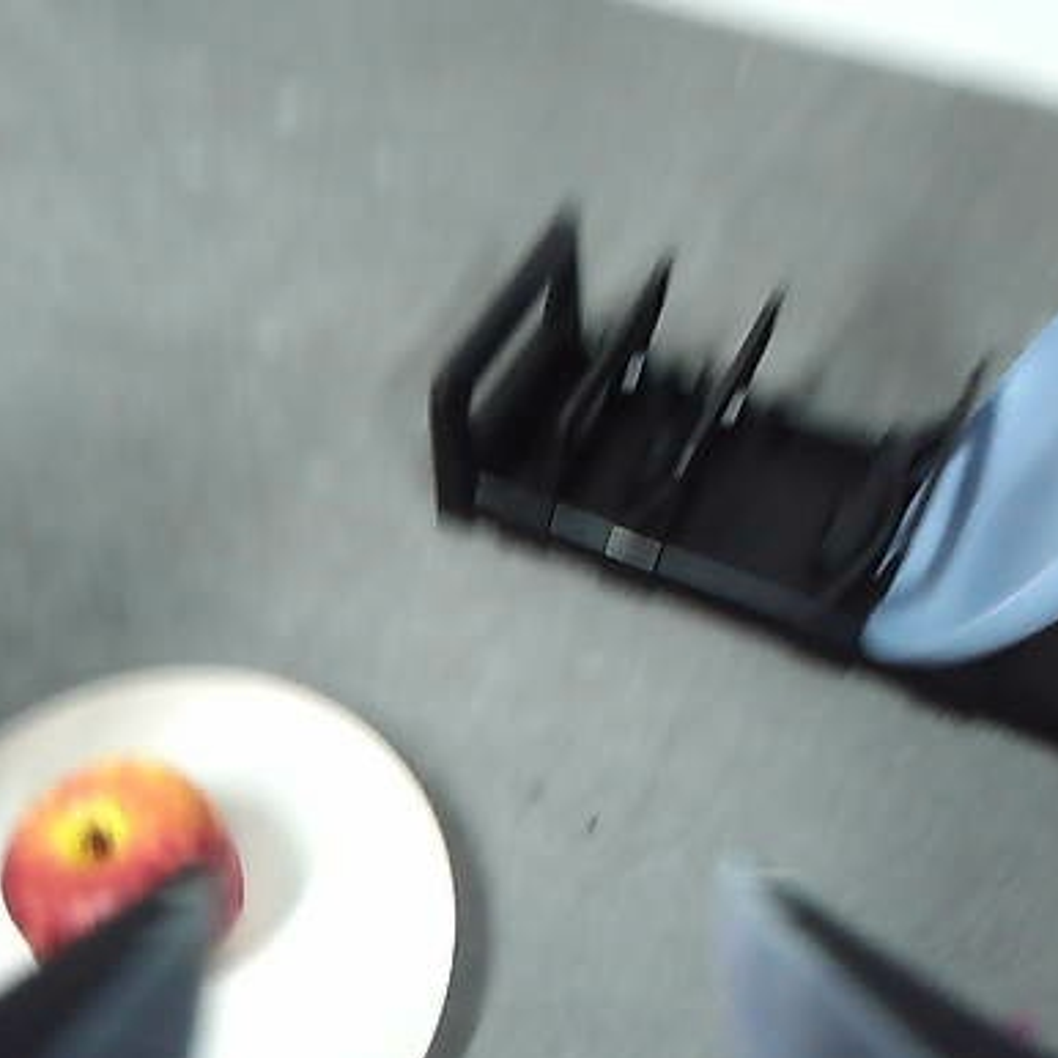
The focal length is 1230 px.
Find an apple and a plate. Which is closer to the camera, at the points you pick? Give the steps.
Apple: pixel (119, 853), depth ≈ 37.8 cm
Plate: pixel (349, 960), depth ≈ 42.8 cm
Depths: 37.8 < 42.8
Closer: apple
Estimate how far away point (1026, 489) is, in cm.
45.8
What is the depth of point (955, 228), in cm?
64.5
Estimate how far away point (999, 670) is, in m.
0.469
